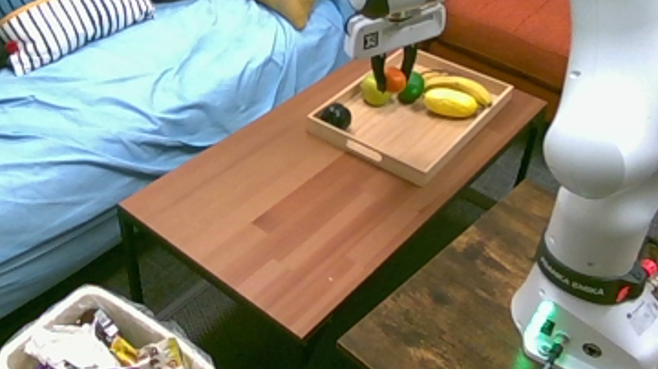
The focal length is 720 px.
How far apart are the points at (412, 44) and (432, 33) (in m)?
0.042
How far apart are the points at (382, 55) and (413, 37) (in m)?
0.066
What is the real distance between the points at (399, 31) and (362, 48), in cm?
7.7
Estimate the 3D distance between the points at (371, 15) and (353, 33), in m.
0.143
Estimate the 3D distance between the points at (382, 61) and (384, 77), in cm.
3.8
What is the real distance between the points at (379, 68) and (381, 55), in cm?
2.9
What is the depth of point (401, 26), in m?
1.314
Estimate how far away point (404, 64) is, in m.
1.387
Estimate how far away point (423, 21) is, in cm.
132.9
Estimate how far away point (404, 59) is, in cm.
138.0
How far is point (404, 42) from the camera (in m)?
1.335
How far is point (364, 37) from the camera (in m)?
1.289
